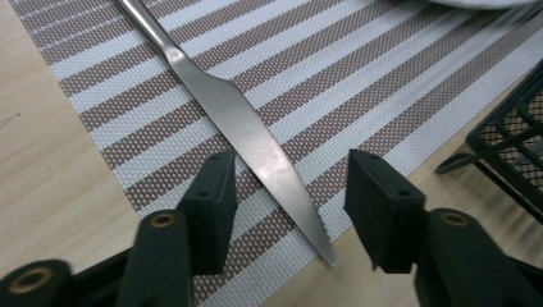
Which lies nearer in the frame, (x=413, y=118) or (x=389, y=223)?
(x=389, y=223)

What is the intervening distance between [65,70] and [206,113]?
0.249 feet

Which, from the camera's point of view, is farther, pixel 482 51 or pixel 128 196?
pixel 482 51

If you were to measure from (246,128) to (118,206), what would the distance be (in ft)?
0.21

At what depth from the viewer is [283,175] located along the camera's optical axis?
12.7cm

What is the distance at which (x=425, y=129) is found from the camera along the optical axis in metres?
0.15

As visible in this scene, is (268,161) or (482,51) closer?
(268,161)

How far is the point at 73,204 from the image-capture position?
0.379 ft

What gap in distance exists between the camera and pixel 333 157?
13.6 cm

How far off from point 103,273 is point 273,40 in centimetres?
14.1

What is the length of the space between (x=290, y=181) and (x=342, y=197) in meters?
0.03

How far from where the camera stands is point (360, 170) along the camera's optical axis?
0.09 m

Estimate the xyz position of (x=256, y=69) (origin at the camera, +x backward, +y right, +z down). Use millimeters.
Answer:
(-151, -8, -46)

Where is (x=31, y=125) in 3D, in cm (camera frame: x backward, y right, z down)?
(-12.7, -11.0, -1.3)

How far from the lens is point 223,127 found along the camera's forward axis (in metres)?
0.13

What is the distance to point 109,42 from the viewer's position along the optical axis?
0.486 feet

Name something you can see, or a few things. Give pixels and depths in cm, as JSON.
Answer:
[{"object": "striped mat", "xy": [359, 82], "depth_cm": 15.5}, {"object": "knife", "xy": [246, 137], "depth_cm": 13.3}]

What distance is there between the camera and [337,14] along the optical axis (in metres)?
0.17
